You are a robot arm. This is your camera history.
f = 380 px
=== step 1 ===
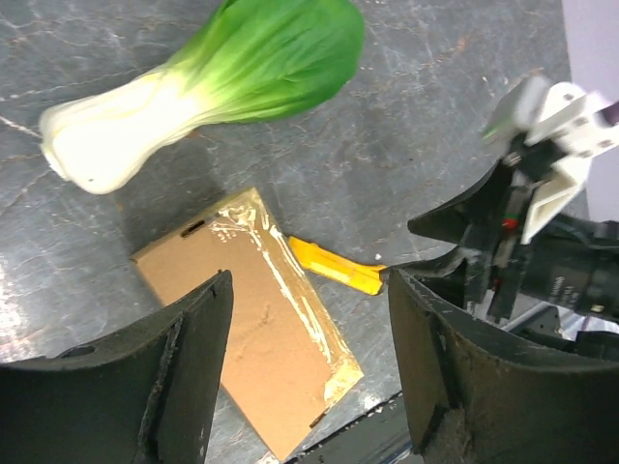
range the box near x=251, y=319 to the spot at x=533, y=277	7.2 in
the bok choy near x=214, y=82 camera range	9.6 in
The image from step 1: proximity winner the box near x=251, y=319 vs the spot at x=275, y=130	the box near x=251, y=319
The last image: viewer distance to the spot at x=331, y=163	14.3 in
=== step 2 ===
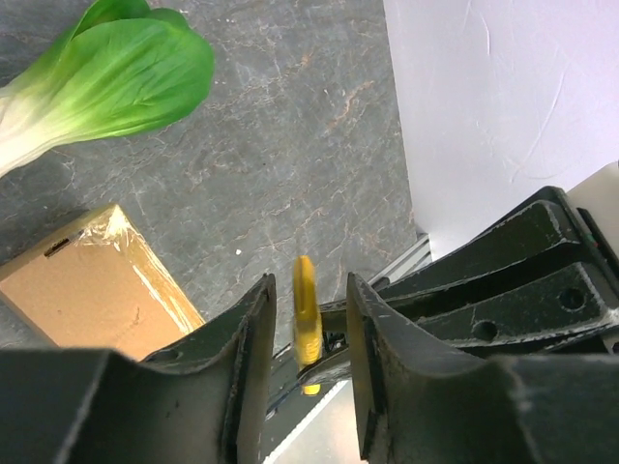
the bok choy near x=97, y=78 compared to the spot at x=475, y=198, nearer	the bok choy near x=97, y=78
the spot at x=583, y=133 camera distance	24.5 in
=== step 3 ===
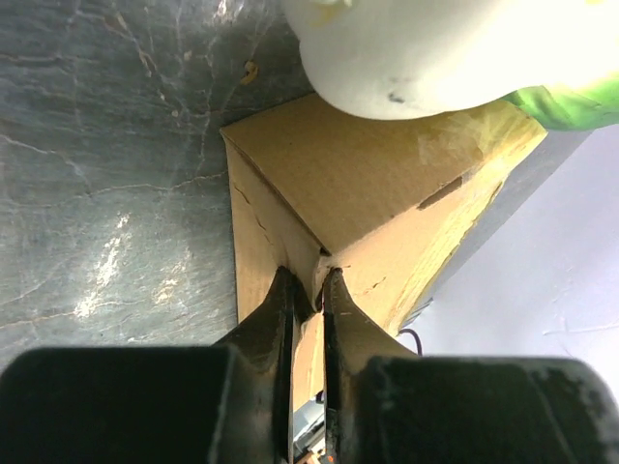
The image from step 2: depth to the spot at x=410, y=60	29.2 in
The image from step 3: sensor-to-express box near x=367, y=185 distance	4.0 in
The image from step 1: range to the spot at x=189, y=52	9.8 in
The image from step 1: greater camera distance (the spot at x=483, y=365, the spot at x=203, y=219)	the spot at x=203, y=219
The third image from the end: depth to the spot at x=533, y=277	9.0 in
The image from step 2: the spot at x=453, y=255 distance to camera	6.6 in
